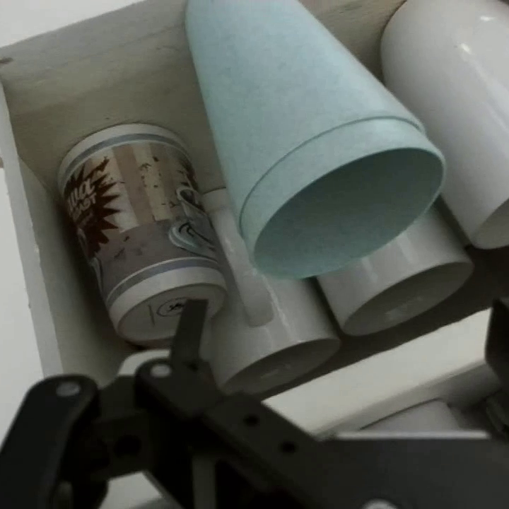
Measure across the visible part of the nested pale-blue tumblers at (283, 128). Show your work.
Physical span ≈ 7.7 cm
Opposite edges: (216, 148), (395, 97)
Span in pixels = √((395 − 216)² + (148 − 97)²) = 186 px
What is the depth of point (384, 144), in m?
0.185
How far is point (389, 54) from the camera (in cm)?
33.0
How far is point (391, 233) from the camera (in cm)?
25.0
